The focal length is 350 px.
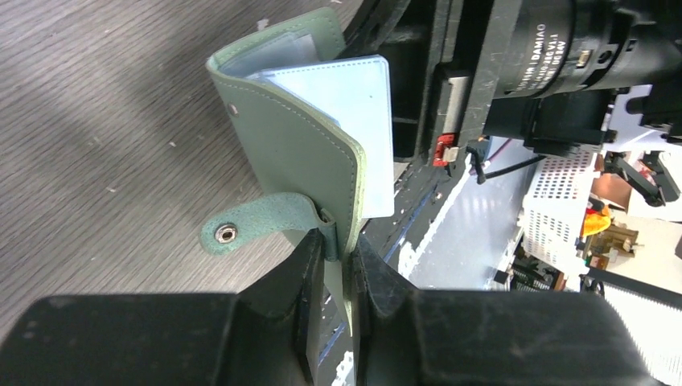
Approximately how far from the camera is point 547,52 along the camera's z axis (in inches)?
5.60

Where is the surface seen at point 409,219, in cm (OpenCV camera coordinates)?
(7.7, 2.9, 39.0)

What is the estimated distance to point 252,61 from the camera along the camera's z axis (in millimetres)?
146

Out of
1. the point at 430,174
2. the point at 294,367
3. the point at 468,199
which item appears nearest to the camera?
the point at 294,367

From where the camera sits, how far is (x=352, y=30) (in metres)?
0.16

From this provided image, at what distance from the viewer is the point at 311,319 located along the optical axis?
0.09m

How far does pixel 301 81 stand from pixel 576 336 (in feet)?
0.39

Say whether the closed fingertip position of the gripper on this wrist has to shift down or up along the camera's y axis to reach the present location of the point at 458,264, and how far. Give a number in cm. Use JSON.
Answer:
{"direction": "down", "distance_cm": 9.5}

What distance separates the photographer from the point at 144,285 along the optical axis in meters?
0.18

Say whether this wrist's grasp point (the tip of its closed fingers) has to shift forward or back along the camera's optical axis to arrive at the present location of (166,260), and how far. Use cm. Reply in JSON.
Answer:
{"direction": "forward", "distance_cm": 3.6}

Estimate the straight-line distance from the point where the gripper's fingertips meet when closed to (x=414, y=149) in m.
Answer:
0.06

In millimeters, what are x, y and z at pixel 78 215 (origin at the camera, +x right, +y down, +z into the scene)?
(-115, 10, 150)

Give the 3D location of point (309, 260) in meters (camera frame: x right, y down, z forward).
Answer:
(-0.010, 0.020, 0.106)

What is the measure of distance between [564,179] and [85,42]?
803 millimetres

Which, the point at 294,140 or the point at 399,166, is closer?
the point at 294,140

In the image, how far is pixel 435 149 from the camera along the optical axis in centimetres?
16.7

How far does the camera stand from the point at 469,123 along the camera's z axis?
154 millimetres

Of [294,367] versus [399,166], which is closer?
[294,367]

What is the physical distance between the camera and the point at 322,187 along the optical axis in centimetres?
12.5

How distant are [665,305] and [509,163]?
15.577ft

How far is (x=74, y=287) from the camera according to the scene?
0.509ft

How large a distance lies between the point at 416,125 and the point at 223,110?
10.4cm

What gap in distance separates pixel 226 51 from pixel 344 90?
0.172 ft

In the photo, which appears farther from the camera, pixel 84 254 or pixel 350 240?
pixel 84 254

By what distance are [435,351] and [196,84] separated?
0.18 metres

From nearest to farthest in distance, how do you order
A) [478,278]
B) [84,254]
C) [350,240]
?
[350,240] → [84,254] → [478,278]

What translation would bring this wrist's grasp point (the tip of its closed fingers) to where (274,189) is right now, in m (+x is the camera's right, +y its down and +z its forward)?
(-0.026, -0.020, 0.006)
